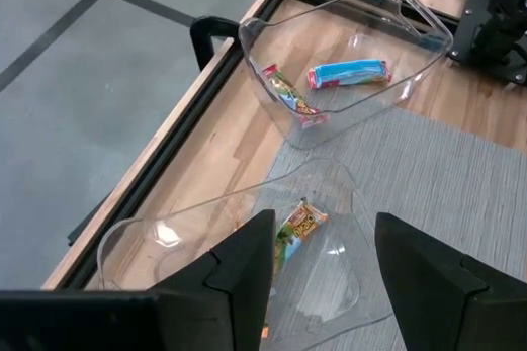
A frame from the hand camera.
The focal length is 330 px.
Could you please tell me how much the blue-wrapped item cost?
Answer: Sorry, the photo can't show that.
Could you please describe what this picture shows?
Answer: A robot's or hand-held gripper's dark jaws are over a wooden table with a grey mat, where two clear plastic containers hold colourful wrapped items.
What's the left/right, up/down, in/out move that gets the jaws onto the blue bar @ <349, 73> in cm? Positive means right and down and forward.
Answer: [+6.2, -2.6, +43.2]
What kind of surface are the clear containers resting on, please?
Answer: A wooden tabletop with a grey mat.
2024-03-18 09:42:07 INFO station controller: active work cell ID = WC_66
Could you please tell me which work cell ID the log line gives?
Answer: The log line gives the work cell ID as WC_66.
